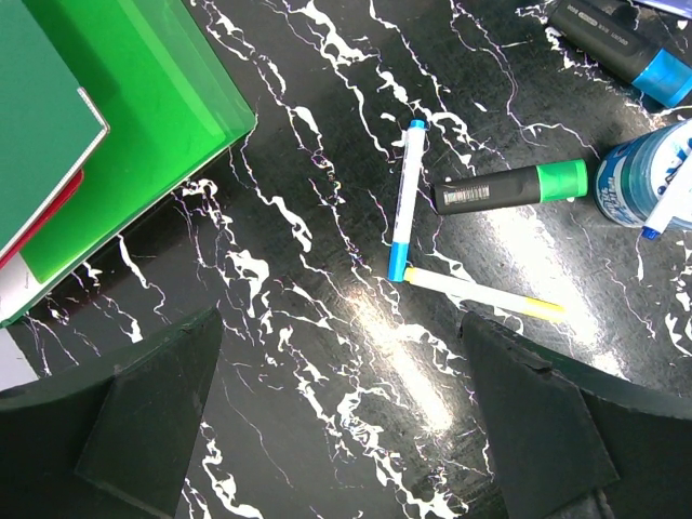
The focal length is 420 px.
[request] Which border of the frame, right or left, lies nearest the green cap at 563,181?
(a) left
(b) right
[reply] b
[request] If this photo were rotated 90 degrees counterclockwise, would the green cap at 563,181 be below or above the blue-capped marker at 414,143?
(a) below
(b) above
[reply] b
